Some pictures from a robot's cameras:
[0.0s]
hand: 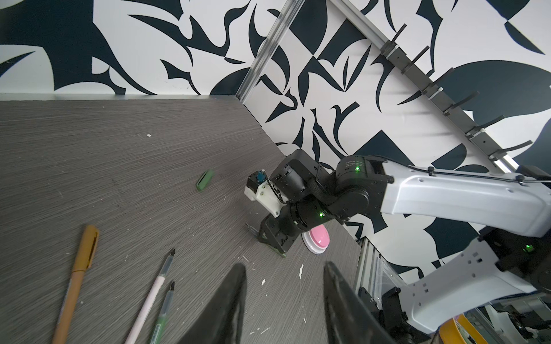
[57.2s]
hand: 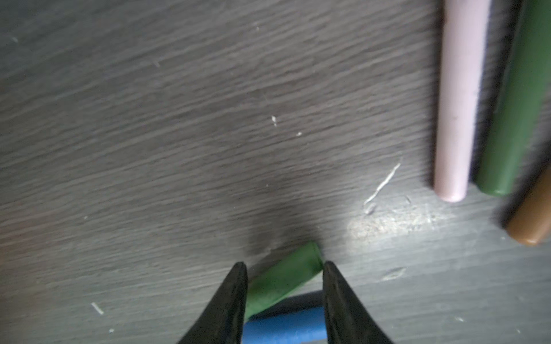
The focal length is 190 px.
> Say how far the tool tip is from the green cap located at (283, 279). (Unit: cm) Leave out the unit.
0.3
